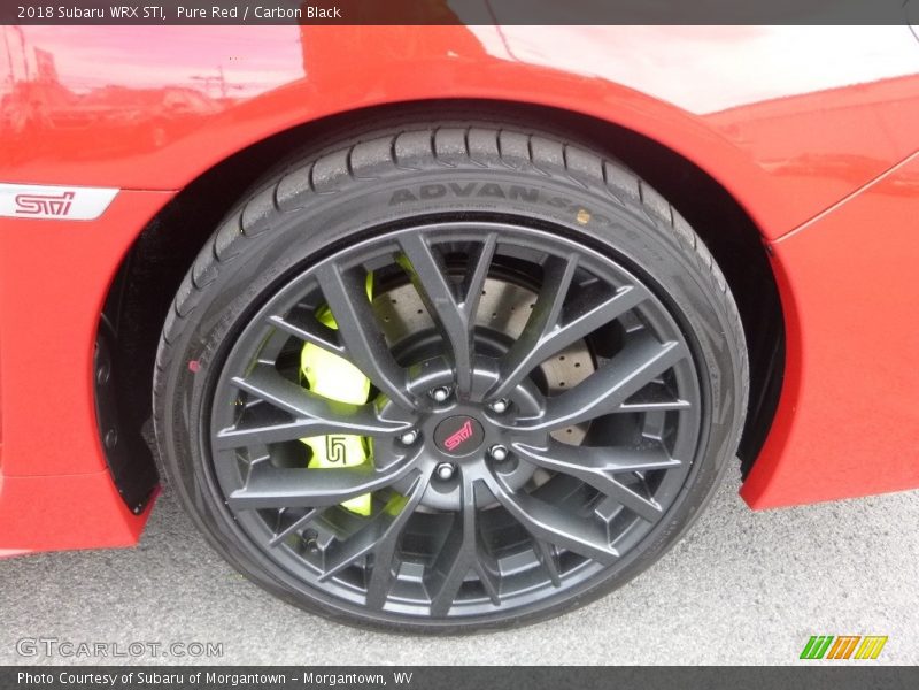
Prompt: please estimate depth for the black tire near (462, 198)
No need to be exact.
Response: It's roughly 128cm from the lens.

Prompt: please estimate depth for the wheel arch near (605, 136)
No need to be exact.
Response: It's roughly 139cm from the lens.

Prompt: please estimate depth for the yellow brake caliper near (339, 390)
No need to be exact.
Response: It's roughly 147cm from the lens.

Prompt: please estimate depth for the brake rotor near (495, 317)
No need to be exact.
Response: It's roughly 149cm from the lens.

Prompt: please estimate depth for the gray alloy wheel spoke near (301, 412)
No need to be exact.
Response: It's roughly 138cm from the lens.

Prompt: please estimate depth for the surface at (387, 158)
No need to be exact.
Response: It's roughly 128cm from the lens.

